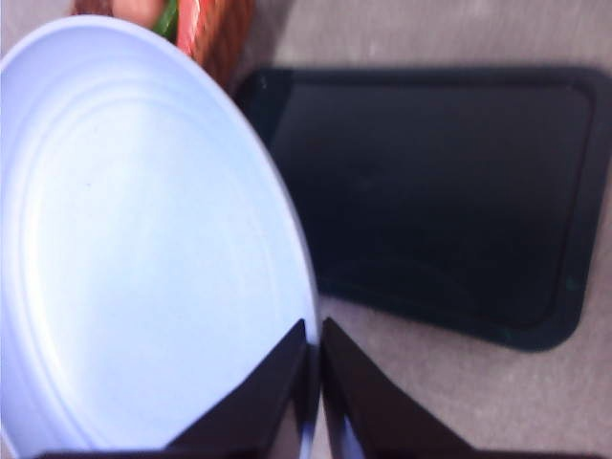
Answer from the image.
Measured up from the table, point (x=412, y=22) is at 0.0 cm.
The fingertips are 14.9 cm off the table.
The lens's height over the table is 26.2 cm.
